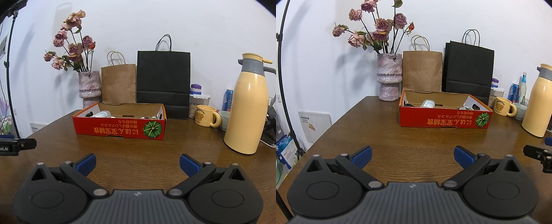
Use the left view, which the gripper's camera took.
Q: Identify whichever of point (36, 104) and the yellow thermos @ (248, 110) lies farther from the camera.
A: point (36, 104)
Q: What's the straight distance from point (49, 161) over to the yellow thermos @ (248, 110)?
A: 584 mm
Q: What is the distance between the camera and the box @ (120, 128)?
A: 413 mm
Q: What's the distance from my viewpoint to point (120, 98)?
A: 673 mm
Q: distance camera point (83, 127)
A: 433 mm
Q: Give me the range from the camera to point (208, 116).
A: 494 mm
